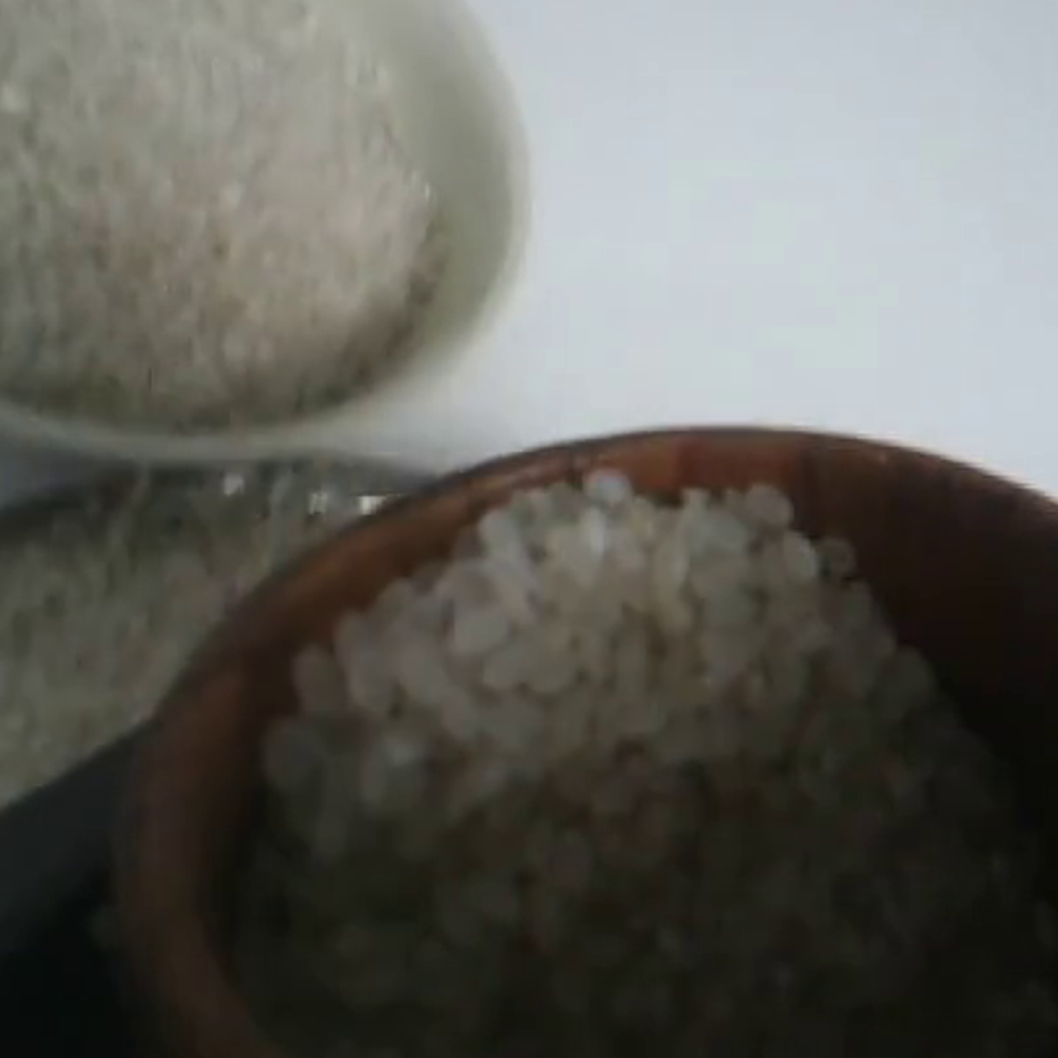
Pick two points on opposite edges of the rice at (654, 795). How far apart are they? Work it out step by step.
Actual size: about 6.0 cm
Edges: (269, 797), (1008, 794)
Apparent size = sqrt((1008 - 269)^2 + (797 - 794)^2) = 739 px
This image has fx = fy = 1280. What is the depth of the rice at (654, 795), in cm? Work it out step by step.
Depth = focal length * actual size / apparent size = 1280 * 6.0 / 739 = 10.4 cm
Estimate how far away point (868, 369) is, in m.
0.343
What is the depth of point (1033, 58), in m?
0.440
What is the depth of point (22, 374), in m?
0.195
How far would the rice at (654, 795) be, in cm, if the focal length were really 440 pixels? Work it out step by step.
Depth = focal length * actual size / apparent size = 440 * 6.0 / 739 = 3.6 cm
